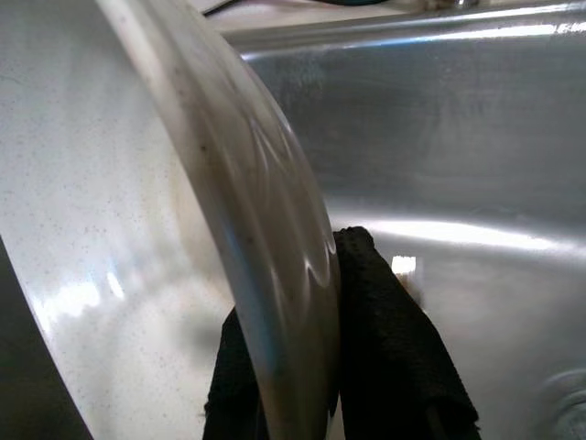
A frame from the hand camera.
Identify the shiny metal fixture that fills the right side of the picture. a stainless steel sink
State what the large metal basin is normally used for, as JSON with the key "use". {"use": "washing dishes"}
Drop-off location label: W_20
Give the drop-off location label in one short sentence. The drop-off location label is W_20.
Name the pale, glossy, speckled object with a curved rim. a bowl or plate
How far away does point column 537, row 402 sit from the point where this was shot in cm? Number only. 24.2
